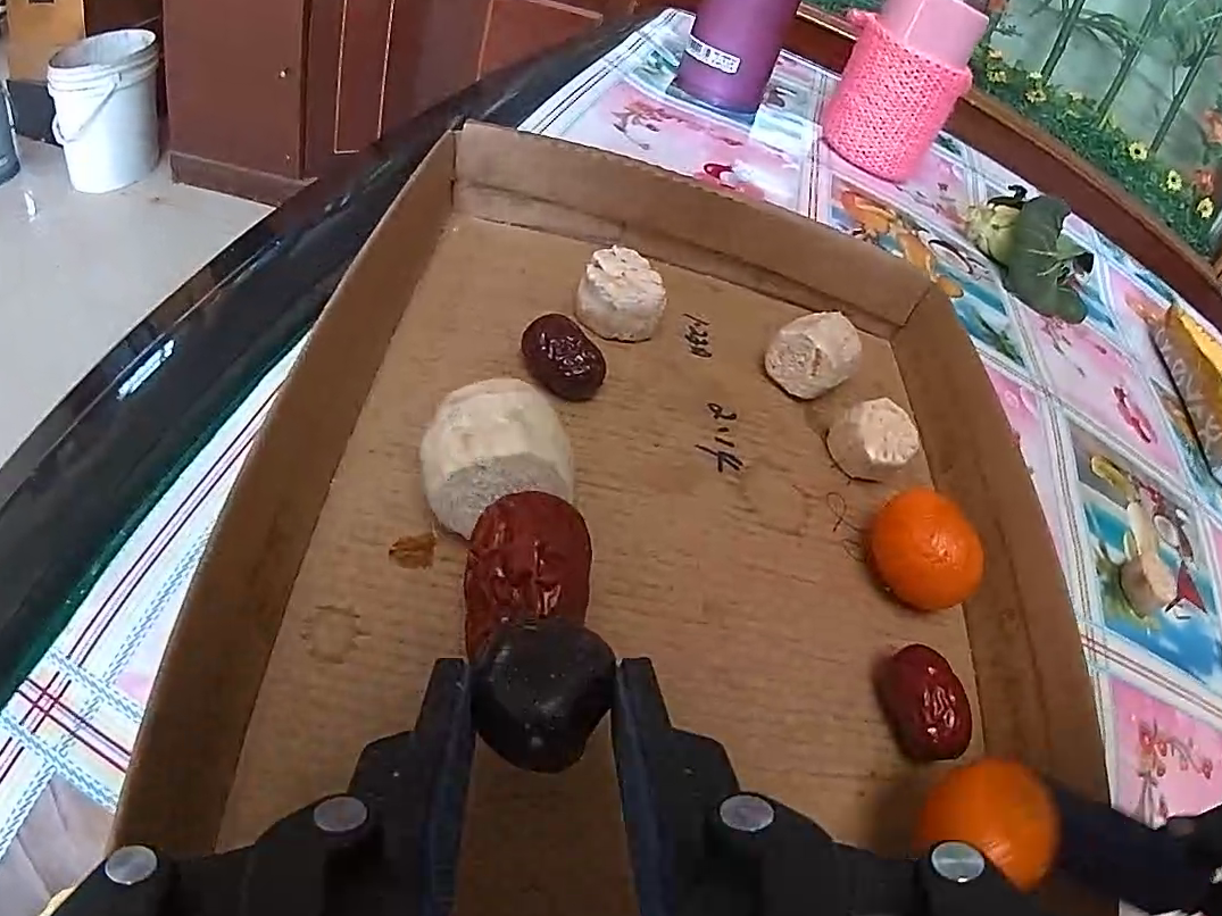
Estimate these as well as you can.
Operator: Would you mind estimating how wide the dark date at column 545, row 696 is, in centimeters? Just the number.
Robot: 2.4
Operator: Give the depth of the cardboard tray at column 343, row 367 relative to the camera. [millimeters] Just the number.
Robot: 172
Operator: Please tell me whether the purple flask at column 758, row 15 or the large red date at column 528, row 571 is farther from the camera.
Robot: purple flask
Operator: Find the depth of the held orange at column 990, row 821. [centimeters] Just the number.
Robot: 10.7
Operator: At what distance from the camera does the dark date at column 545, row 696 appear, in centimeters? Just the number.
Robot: 11.0
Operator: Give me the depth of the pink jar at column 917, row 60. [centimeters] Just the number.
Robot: 33.3
